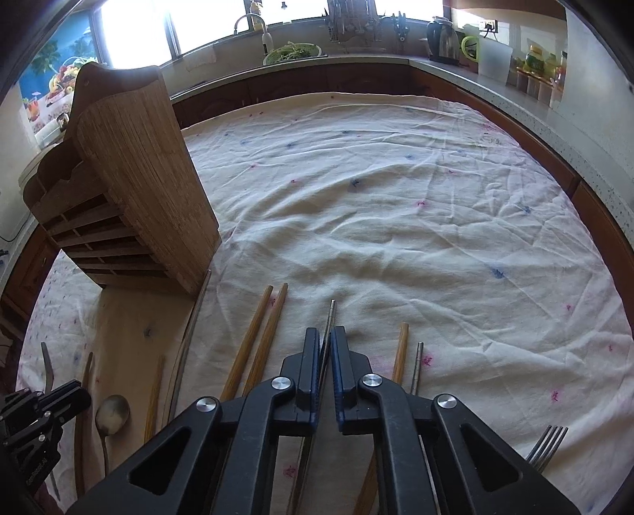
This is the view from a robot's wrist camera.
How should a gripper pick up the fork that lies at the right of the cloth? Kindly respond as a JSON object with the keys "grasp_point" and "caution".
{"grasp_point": "Close the jaws across the narrow handle, away from the tines.", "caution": "Approach gently so that the tines do not snag the cloth."}
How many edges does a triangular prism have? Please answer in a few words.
Nine edges
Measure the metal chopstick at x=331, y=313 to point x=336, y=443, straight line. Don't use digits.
seven centimetres
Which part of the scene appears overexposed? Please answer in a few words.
The windows in the background
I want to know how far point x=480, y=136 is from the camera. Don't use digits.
twenty-five centimetres
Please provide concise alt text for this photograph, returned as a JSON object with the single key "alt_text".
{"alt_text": "Wide-angle view of a black robotic gripper above a cloth-covered surface in a kitchen, with scattered cutlery and a slotted wooden holder."}
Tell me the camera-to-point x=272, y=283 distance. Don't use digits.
fifteen centimetres
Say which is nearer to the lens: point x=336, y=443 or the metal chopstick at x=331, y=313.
point x=336, y=443
